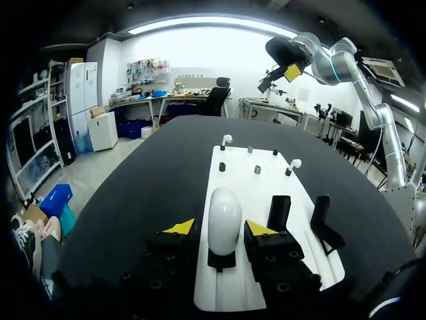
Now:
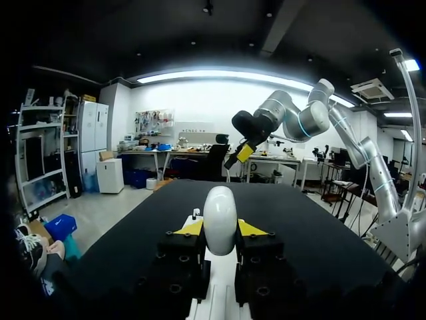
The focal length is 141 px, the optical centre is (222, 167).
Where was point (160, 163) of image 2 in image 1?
[155, 110]
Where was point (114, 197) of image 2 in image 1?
[109, 153]
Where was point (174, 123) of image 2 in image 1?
[169, 69]
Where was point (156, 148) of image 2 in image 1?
[150, 95]
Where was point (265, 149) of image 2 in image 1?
[267, 97]
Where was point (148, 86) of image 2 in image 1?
[141, 36]
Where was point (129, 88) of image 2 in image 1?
[119, 41]
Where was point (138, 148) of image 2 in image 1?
[131, 98]
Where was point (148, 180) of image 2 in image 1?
[143, 129]
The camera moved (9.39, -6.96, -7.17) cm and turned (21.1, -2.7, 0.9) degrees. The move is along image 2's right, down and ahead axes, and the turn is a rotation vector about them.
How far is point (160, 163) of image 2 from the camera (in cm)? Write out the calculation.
In image 1: (155, 110)
Lens distortion: too large to triangulate
Depth by eye ≈ 301.0 cm
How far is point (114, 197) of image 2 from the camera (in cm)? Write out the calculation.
In image 1: (109, 153)
Lens distortion: too large to triangulate
Depth by eye ≈ 192.0 cm
